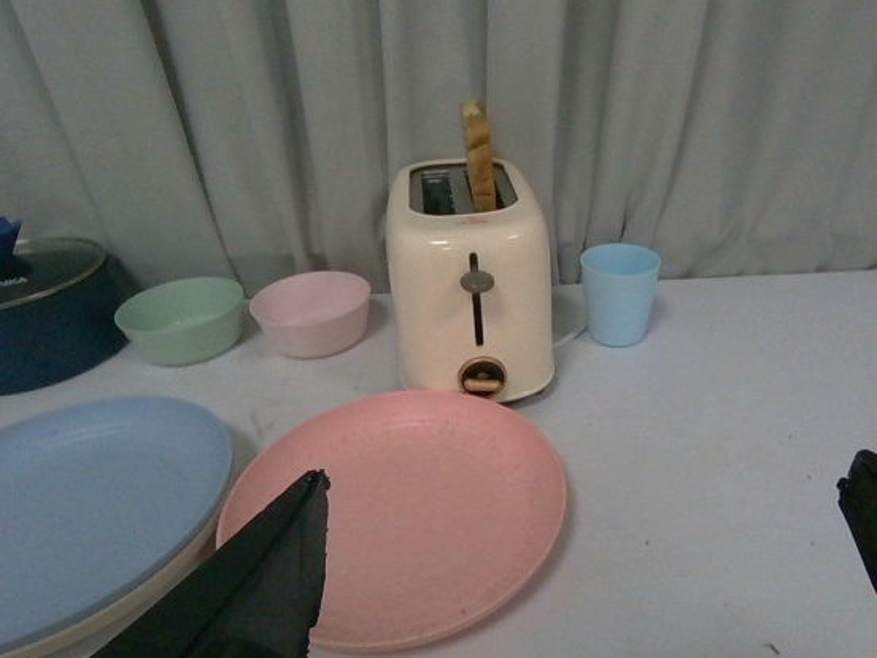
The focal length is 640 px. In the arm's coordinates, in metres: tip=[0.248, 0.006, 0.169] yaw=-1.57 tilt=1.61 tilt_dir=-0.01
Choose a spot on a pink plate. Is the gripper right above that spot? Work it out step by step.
Pink plate: at (405, 510)
Spot straight below the gripper: below the image
Offset right in the image: about -0.089 m
Offset up in the image: about 0.260 m
Image right, in the arm's axes = (cos(yaw), sin(yaw)) = (cos(-1.57), sin(-1.57)) = (0.001, -1.000)
Image up, in the arm's axes = (-sin(yaw), cos(yaw)) = (1.000, 0.001)
Move = offset right * image right + offset up * image up = -0.089 * (0.001, -1.000) + 0.260 * (1.000, 0.001) = (0.260, 0.089) m
New position = tip + move = (0.248, 0.006) + (0.260, 0.089) = (0.508, 0.095) m
Distance to move = sqrt(0.260^2 + 0.089^2) = 0.275 m
Lined up (within 0.02 m)? 0.275 >= 0.02, so no
